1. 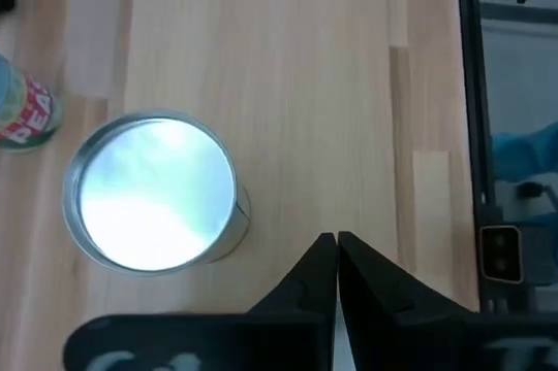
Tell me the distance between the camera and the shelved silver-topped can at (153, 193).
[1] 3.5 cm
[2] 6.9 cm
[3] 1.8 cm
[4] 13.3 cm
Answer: 4
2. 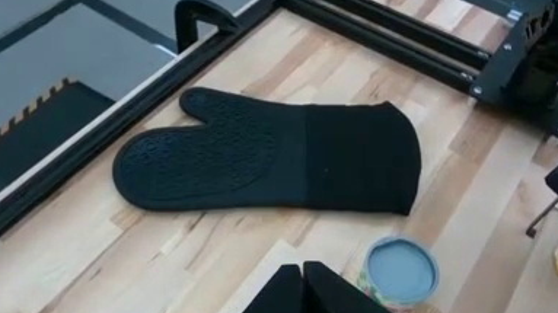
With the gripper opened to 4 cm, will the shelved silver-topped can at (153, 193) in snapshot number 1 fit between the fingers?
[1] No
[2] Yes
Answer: 1
